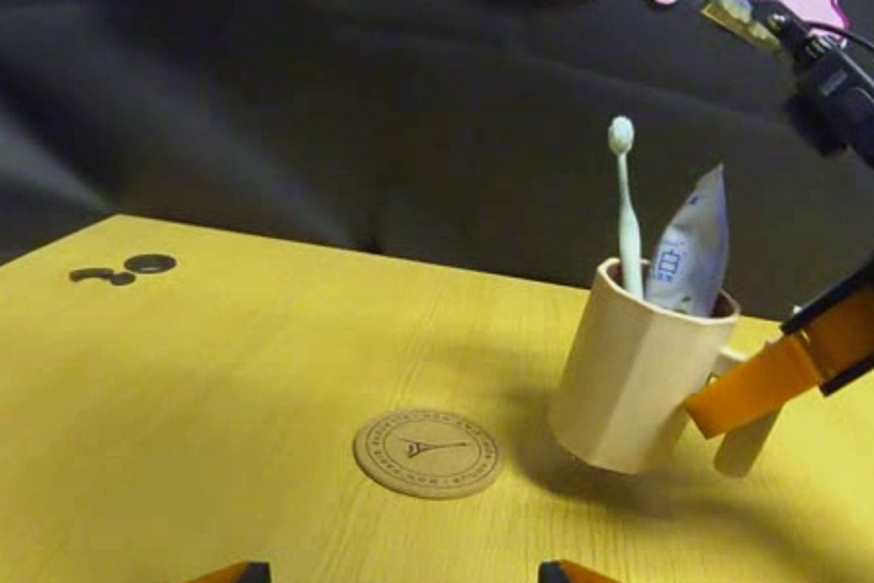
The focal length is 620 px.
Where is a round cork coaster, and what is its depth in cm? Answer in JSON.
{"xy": [429, 452], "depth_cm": 36.0}
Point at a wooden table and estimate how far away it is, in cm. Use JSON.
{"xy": [47, 460], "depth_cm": 29.7}
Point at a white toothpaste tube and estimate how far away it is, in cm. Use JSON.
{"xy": [693, 255], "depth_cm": 27.2}
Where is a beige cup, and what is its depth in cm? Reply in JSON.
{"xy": [618, 378], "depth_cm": 28.5}
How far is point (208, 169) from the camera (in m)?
0.64
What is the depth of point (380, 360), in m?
0.47
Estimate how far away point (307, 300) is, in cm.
54.8
